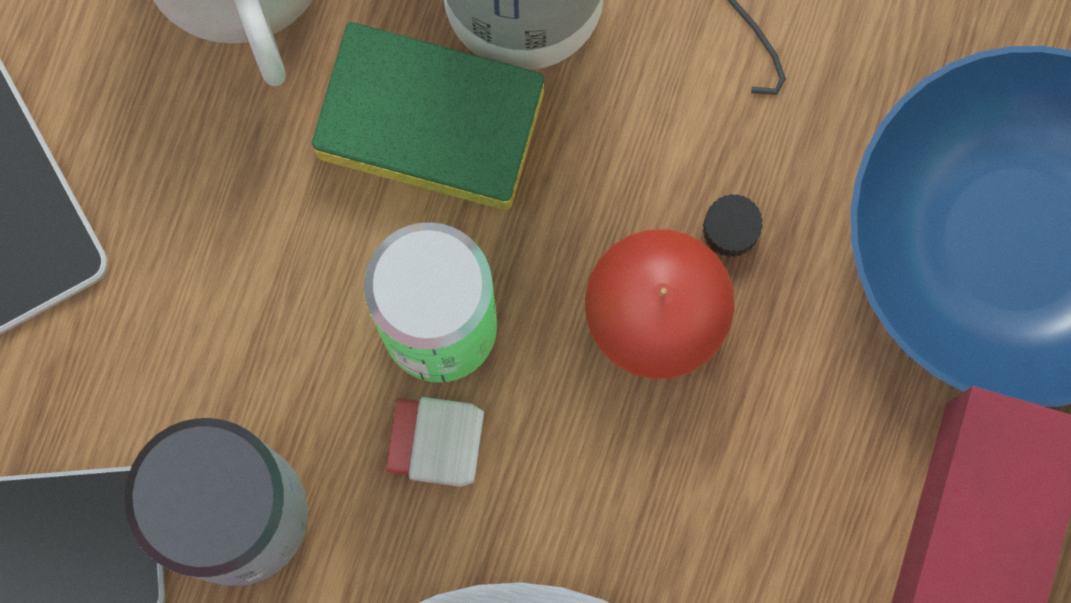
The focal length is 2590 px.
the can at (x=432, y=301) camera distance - 106.9 cm
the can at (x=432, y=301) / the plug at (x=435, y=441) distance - 13.1 cm
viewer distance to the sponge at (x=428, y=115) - 118.6 cm
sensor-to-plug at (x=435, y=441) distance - 118.3 cm
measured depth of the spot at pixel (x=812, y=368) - 120.0 cm
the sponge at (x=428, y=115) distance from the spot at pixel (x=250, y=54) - 9.7 cm
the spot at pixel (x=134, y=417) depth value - 119.7 cm
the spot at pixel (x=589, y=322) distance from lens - 116.6 cm
